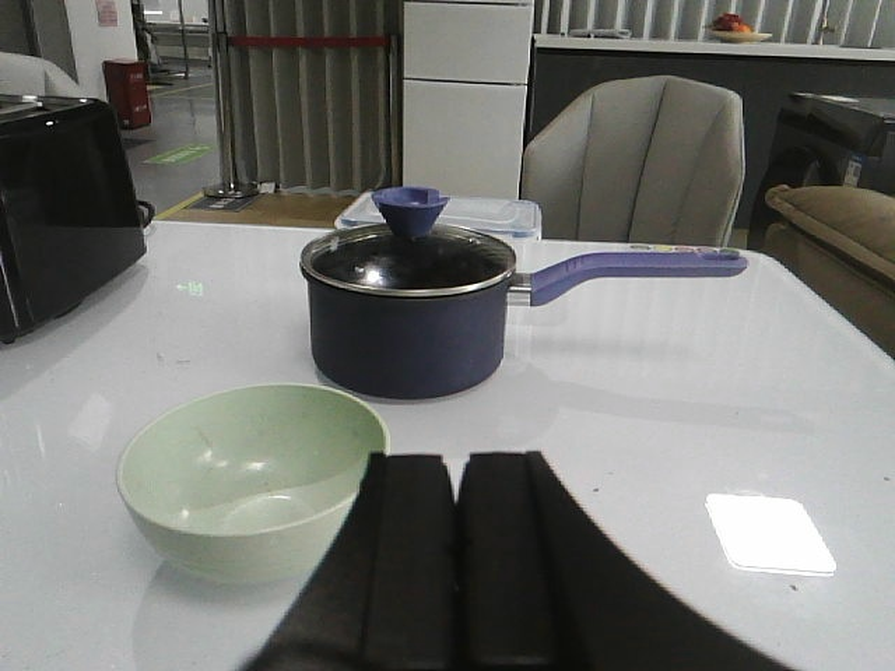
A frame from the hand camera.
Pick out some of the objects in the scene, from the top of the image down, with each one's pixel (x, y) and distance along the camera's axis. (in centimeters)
beige chair: [660, 158], 156.7 cm
black toaster oven: [72, 220], 62.7 cm
brown cushion: [859, 224], 138.0 cm
beige chair: [839, 241], 141.3 cm
dark blue saucepan: [407, 312], 49.0 cm
light green bowl: [251, 482], 43.2 cm
white square paper: [758, 533], 40.5 cm

